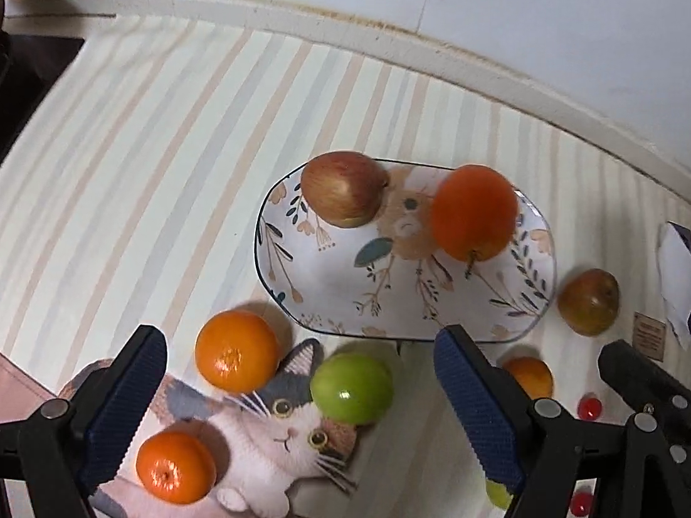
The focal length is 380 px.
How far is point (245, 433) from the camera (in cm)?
27.6
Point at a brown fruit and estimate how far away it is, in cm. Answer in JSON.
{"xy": [589, 299], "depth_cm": 26.7}
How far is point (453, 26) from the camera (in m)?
0.353
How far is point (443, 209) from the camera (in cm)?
28.6
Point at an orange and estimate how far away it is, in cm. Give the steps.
Location: (237, 344)
Endpoints: (197, 338), (277, 364)
Apparent span = √((277 - 197)² + (364 - 338)²) = 84 px
Real span ≈ 6.1 cm
Distance = focal length × real span / apparent span = 380 × 6.1 / 84 = 27.6 cm
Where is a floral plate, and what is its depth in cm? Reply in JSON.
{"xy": [380, 279], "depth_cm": 31.9}
